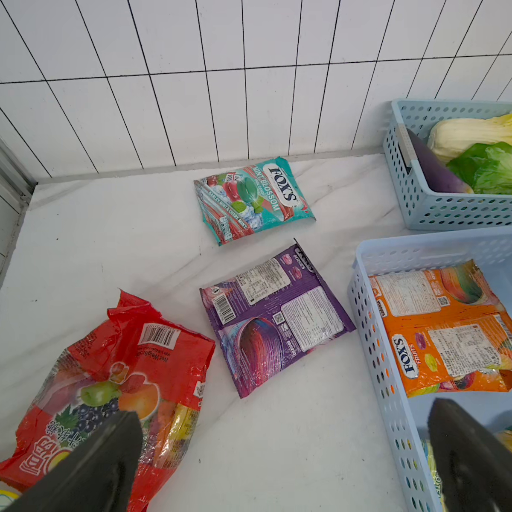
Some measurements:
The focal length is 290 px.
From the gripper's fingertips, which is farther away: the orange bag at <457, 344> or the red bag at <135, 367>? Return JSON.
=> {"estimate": "orange bag"}
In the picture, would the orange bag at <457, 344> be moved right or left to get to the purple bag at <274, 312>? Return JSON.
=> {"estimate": "left"}
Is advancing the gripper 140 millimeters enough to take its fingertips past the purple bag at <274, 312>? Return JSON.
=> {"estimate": false}
